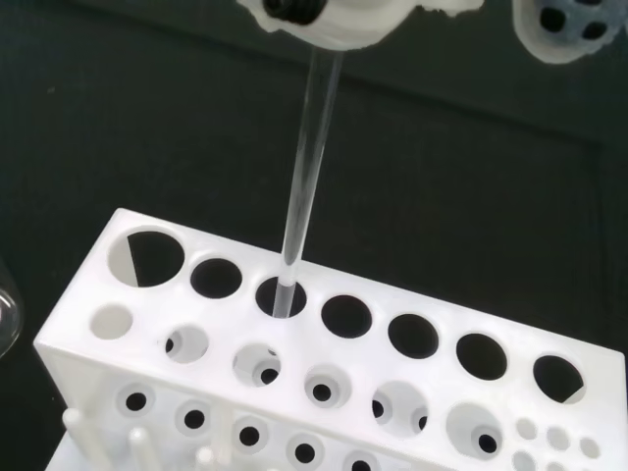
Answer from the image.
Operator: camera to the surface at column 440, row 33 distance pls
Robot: Approx. 53.3 cm.
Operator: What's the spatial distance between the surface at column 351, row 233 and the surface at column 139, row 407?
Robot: Approx. 16.7 cm.
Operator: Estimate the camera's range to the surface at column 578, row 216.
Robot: Approx. 42.1 cm.
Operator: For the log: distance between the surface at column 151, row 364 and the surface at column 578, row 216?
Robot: Approx. 31.7 cm.
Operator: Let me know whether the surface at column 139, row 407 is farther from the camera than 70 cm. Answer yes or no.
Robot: No.
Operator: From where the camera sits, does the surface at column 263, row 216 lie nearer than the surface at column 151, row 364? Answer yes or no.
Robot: No.
